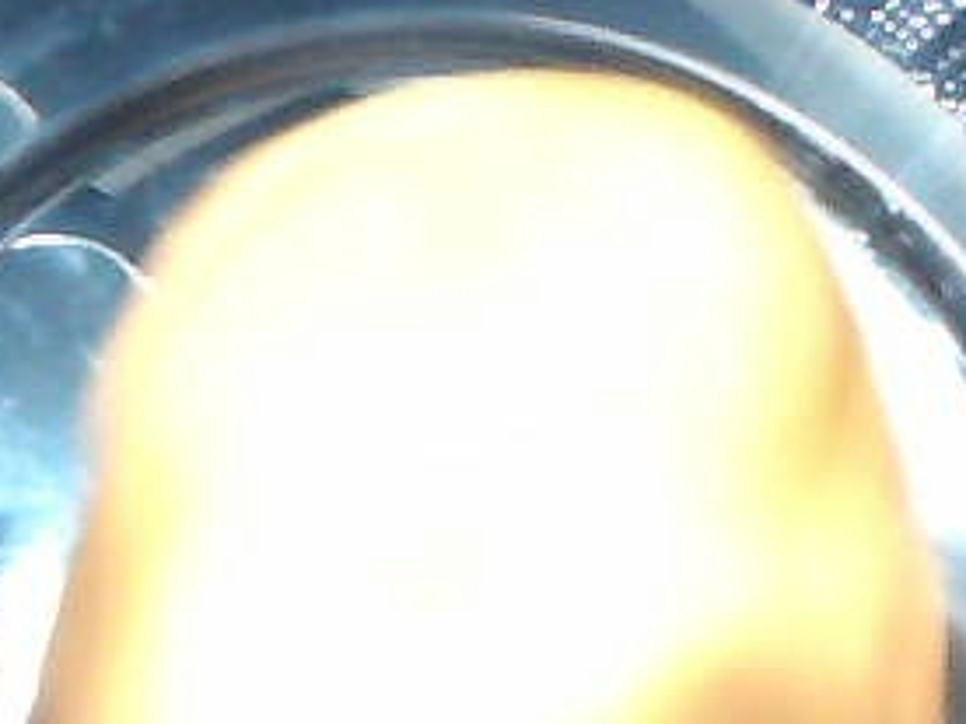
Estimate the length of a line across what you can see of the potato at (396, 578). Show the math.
Actual size ~ 6.0 cm
Endpoints: (68, 578), (939, 578)
Apparent size = 939 - 68 = 871 px
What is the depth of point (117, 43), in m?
0.162
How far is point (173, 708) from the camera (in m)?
0.095
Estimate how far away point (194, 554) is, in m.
0.098
